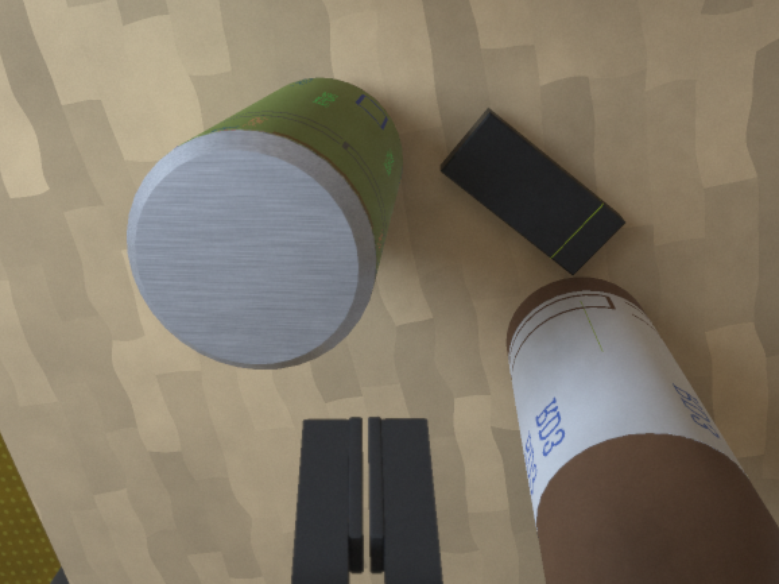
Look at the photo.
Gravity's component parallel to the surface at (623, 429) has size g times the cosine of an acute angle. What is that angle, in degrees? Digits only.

0

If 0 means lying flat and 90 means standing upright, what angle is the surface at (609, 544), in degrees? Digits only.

65

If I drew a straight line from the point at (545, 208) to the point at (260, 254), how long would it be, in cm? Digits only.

14.0

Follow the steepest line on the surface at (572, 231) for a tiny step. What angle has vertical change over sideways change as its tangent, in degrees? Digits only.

0

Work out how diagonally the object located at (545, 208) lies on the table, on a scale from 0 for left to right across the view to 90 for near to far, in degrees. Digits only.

38

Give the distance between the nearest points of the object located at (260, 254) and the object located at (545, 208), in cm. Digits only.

1.5

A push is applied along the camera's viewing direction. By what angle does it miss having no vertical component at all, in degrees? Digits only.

66

